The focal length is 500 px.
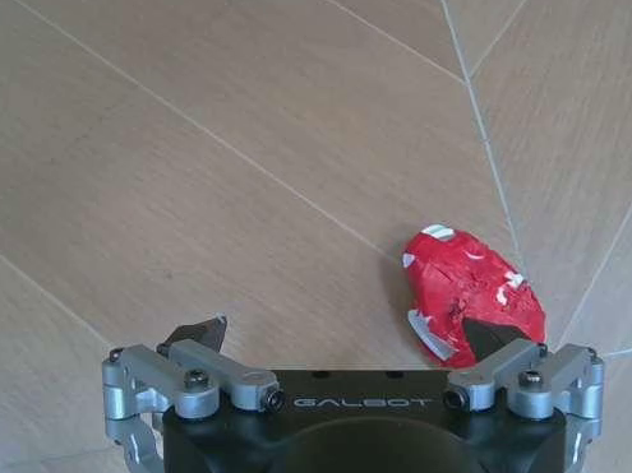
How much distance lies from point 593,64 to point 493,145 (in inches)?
4.41

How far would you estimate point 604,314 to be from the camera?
31.7cm

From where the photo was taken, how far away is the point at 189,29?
1.168 ft

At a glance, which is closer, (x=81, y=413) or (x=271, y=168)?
(x=81, y=413)

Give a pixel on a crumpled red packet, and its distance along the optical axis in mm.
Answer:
(471, 290), 279 mm

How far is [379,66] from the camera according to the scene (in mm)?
357

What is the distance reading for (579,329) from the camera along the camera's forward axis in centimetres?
31.4

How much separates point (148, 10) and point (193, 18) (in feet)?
0.109

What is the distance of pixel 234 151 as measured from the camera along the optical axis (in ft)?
1.092

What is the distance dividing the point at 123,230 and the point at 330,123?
153mm

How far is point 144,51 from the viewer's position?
0.349 meters

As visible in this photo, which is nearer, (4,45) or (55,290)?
(55,290)

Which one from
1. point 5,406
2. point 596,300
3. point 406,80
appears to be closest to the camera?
point 5,406

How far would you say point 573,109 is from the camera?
1.172ft

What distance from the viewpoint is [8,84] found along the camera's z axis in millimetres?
336

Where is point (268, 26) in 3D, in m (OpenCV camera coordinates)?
(-0.035, -0.156, 0.361)

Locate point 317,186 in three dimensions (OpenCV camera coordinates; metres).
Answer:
(0.001, -0.033, 0.329)

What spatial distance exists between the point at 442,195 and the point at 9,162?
28.4 cm
